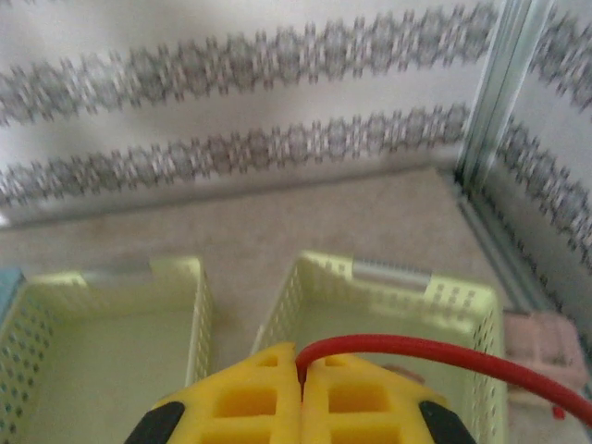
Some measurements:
- Depth-wise, which is further back, the spot at pixel [504, 188] or the spot at pixel [118, 428]? Use a full sentence.
- Depth comparison of the spot at pixel [504, 188] and the spot at pixel [118, 428]: the farther is the spot at pixel [504, 188].
- distance the spot at pixel [37, 32] and the spot at pixel [504, 188]
Use a full sentence.
- The distance of the spot at pixel [37, 32] from the spot at pixel [504, 188] is about 63.8 cm.
- Estimate depth: the spot at pixel [37, 32]. Use a full sentence.
- The camera is separated from the spot at pixel [37, 32] by 40.8 cm.
- What distance separates the spot at pixel [450, 29] from the camera? Use a full sentence.
- The camera sees the spot at pixel [450, 29] at a depth of 44.7 cm.
- From the camera, how far is the spot at pixel [510, 24]? Use a full sentence.
- The spot at pixel [510, 24] lies at roughly 43.6 cm from the camera.
